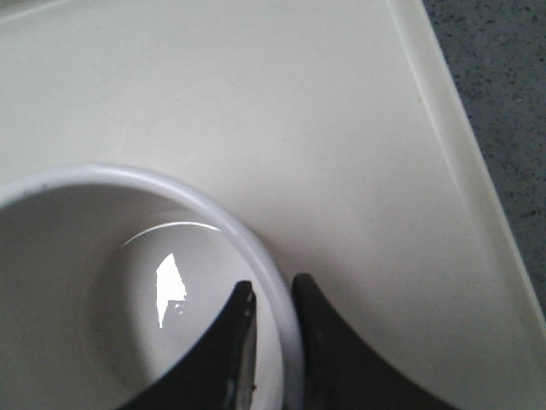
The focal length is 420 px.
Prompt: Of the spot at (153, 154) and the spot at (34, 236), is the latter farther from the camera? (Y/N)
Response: N

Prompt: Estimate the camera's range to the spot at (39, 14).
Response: 19.4 cm

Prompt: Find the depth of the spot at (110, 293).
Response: 17.3 cm

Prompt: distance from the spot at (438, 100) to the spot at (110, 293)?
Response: 15.9 cm

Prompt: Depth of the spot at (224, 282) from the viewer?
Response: 17.9 cm

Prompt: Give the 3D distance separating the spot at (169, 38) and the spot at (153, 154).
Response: 5.4 cm

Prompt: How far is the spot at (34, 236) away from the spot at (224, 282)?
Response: 7.9 cm

